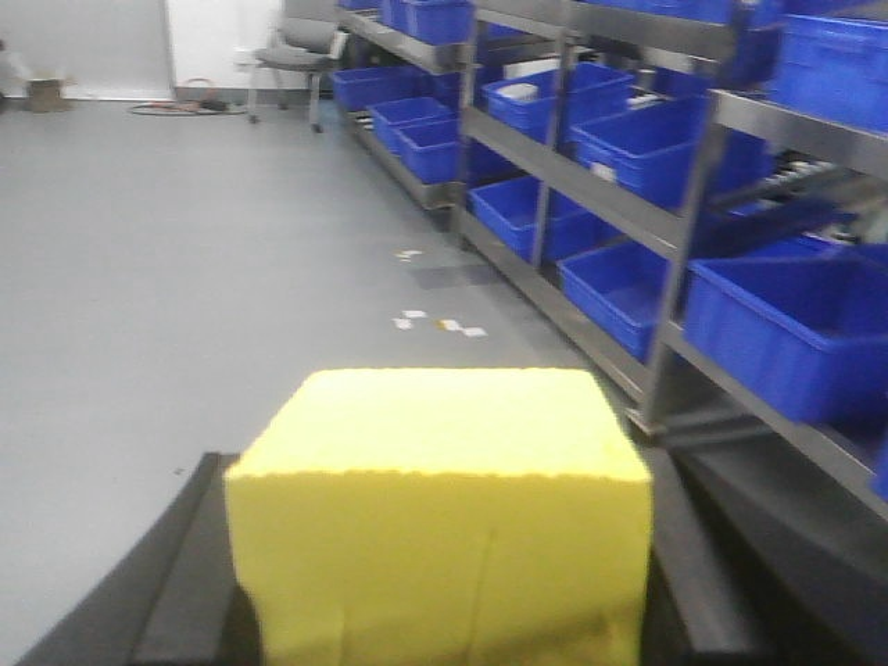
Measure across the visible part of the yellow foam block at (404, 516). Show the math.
True size ≈ 5.0 cm
Opposite edges: (228, 516), (651, 516)
Size in the image = 651 - 228 = 423 px
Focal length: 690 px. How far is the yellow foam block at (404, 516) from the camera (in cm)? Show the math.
Depth = focal length * true size / size in the image = 690 * 5.0 / 423 = 8.2 cm
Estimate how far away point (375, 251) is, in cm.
265.4
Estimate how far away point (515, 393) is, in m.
0.101
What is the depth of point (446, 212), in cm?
305.4
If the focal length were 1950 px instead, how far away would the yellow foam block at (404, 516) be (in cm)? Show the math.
Depth = focal length * true size / size in the image = 1950 * 5.0 / 423 = 23.0 cm
